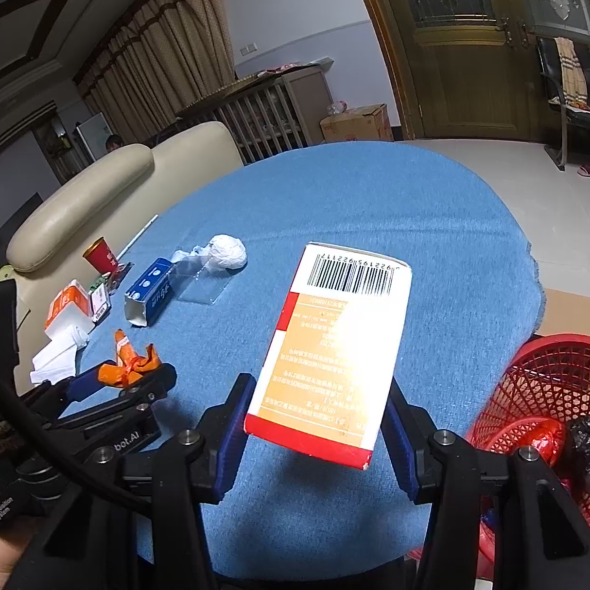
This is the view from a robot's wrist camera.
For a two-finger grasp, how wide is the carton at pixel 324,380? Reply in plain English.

The carton at pixel 324,380 measures 0.041 metres across.

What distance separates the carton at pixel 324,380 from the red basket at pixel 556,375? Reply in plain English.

The Euclidean distance from the carton at pixel 324,380 to the red basket at pixel 556,375 measures 0.293 metres.

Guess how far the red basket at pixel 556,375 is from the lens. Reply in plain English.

From the lens, the red basket at pixel 556,375 is about 0.226 metres away.

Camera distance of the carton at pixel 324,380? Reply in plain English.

From the viewpoint of this photo, the carton at pixel 324,380 is 0.090 metres away.

